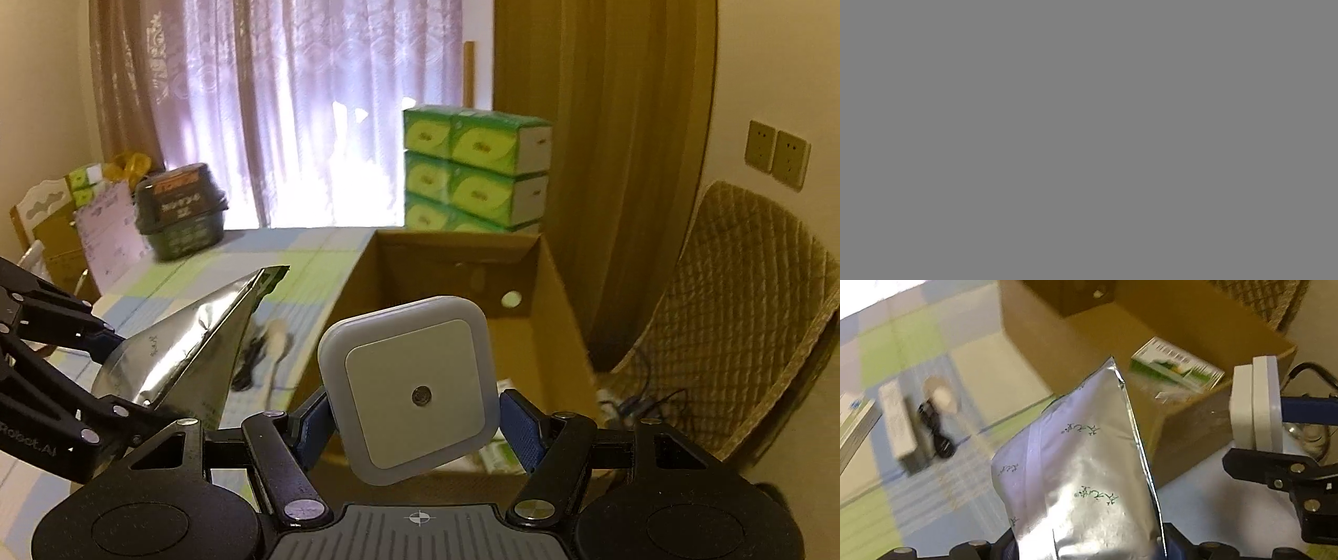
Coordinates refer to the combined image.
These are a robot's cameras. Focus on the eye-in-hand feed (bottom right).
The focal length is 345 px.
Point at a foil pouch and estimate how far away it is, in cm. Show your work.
Location: (1081, 483)
Edge pixels: (1006, 512), (1153, 486)
Span in pixels = sqrt((1153 - 1006)^2 + (512 - 486)^2) = 149 px
Physical span: about 5.9 cm
Depth = focal length * physical span / span in pixels = 345 * 5.9 / 149 = 13.7 cm
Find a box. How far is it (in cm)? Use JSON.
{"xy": [1190, 423], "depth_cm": 27.8}
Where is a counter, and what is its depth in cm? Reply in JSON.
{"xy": [841, 538], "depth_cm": 28.5}
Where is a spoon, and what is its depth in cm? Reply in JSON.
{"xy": [942, 391], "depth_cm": 40.0}
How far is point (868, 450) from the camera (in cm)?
35.4
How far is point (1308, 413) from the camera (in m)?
0.20
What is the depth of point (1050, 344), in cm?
35.7
